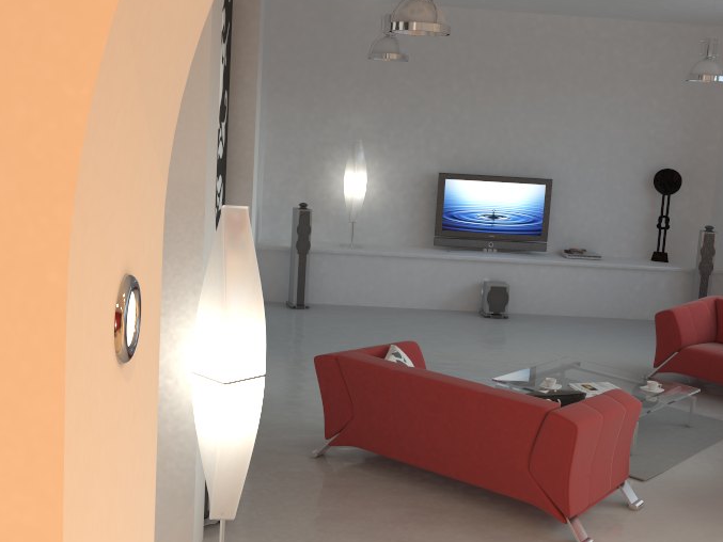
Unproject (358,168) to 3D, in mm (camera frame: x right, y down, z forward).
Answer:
(-36, -1190, 10912)

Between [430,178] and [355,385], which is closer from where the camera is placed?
[355,385]

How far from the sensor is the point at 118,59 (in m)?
0.88

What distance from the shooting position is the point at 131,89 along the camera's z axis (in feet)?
3.19

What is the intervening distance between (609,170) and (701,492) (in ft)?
20.3

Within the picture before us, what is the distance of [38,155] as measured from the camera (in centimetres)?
83

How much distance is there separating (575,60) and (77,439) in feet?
36.0

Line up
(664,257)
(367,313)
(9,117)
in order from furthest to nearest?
(664,257), (367,313), (9,117)

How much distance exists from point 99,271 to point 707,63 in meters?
8.66

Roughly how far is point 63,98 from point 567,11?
1055cm

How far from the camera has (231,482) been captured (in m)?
4.14

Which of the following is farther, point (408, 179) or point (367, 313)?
point (408, 179)

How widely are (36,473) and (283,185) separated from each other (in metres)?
10.5

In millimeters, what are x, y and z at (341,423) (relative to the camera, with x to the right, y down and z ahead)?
(-125, 944, 5908)

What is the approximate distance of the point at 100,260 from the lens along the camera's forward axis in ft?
3.19

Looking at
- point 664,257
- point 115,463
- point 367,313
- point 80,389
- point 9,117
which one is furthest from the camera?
point 664,257

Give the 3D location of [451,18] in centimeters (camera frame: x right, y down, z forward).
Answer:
(105, -297, 1104)

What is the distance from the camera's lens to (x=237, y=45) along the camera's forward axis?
6841 mm

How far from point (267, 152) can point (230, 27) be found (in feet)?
14.9

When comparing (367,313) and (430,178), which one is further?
(430,178)

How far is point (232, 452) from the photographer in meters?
4.10

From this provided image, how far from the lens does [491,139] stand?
1130 centimetres

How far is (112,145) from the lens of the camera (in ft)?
3.11
